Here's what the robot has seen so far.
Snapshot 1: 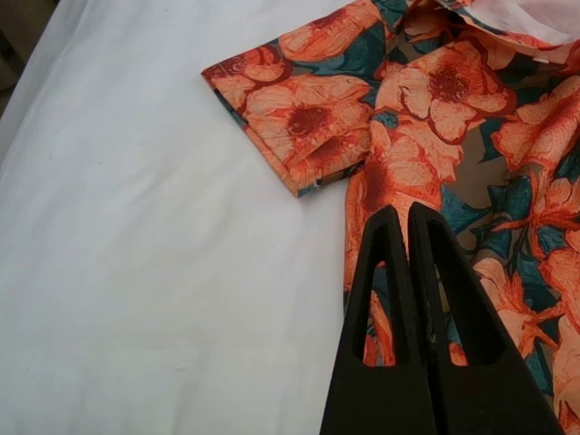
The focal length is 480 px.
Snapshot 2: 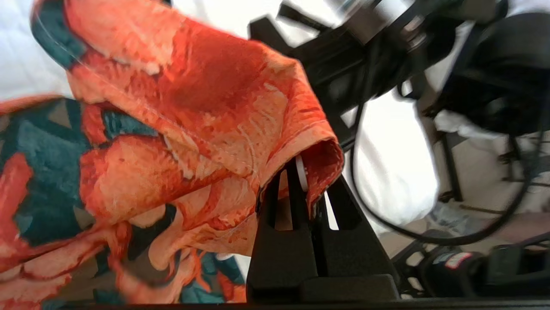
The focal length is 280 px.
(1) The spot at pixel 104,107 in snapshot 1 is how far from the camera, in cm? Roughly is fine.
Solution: 43
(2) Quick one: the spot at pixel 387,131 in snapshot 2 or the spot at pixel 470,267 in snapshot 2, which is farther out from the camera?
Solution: spot at pixel 387,131 in snapshot 2
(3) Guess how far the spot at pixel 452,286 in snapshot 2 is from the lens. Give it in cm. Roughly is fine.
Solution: 40
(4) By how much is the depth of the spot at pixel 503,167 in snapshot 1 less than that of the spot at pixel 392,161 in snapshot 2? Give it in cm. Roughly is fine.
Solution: 17
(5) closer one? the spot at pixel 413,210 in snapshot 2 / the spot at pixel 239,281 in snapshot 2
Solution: spot at pixel 239,281 in snapshot 2
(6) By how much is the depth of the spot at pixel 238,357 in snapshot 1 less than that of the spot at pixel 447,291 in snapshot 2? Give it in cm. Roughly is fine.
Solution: 9
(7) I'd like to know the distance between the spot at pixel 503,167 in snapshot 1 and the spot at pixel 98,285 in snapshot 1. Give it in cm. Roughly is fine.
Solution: 31
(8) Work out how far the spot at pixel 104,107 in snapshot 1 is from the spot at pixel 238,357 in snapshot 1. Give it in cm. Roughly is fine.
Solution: 25
